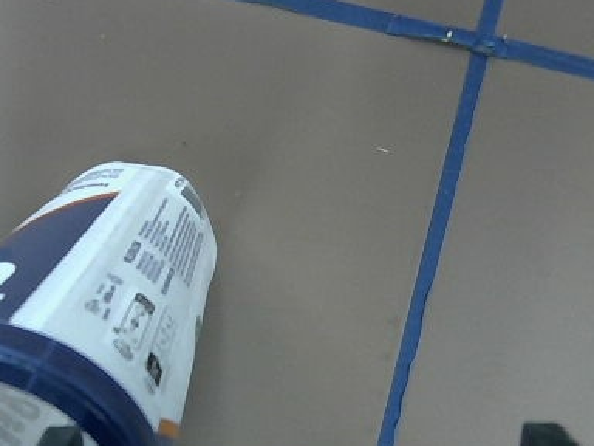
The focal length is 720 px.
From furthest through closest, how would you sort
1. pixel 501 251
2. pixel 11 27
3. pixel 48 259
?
pixel 501 251, pixel 11 27, pixel 48 259

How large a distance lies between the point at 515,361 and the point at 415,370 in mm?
59

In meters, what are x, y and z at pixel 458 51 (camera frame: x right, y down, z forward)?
(0.079, -0.084, 0.369)

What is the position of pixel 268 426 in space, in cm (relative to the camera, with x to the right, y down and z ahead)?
(-1.5, 10.7, 37.6)

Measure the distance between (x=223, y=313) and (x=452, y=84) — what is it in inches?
6.36

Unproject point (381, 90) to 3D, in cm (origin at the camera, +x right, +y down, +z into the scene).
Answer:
(4.1, -6.5, 36.2)

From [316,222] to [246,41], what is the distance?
93 mm

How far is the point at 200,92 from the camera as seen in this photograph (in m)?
0.34

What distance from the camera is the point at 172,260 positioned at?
0.23 m

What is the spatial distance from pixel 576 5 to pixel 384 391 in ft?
0.72

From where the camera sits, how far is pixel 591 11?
1.257ft

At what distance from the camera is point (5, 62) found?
31.8cm

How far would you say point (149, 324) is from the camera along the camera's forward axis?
0.18m

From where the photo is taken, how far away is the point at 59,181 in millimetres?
332

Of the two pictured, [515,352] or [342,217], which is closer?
[342,217]

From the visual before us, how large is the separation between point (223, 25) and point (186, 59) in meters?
0.02

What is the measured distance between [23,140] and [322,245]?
0.15 meters

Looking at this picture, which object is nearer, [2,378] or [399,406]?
[2,378]

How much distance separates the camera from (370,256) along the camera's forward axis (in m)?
0.38

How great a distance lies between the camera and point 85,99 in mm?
329

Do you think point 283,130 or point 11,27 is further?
point 283,130

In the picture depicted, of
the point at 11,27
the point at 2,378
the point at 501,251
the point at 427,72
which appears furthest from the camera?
the point at 501,251

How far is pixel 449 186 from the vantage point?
37.9 centimetres
